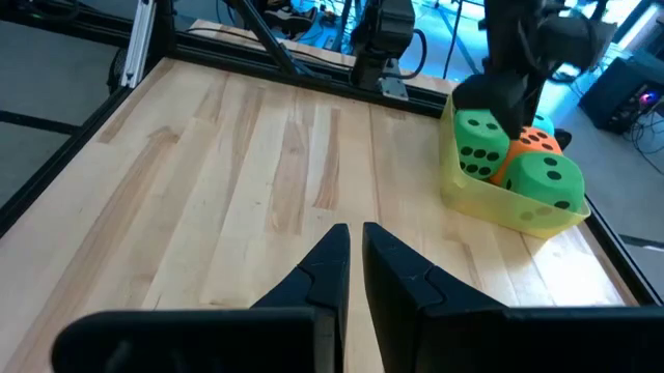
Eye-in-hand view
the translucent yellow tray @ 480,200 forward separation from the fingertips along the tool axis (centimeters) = 32.2
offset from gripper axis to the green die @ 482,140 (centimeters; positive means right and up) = [+20.4, -5.2]
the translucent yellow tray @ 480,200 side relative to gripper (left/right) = right
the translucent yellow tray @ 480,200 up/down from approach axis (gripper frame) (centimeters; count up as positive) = -12.3
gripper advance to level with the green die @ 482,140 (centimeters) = 37.0
